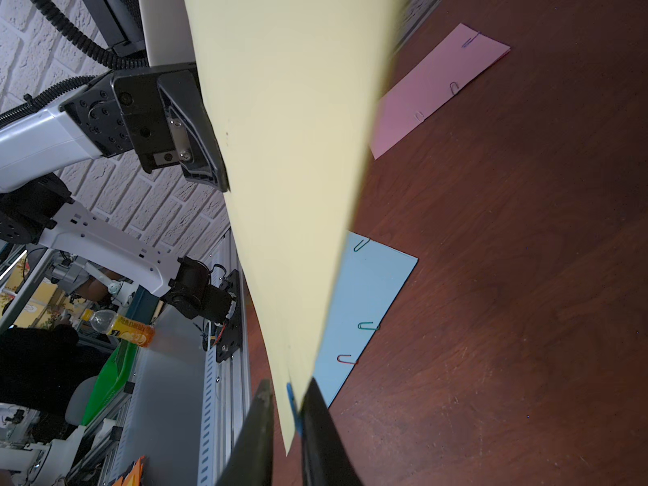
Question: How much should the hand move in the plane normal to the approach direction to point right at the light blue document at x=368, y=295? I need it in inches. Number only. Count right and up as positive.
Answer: 3.8, -4.8

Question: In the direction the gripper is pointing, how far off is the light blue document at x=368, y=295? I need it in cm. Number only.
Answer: 21.2

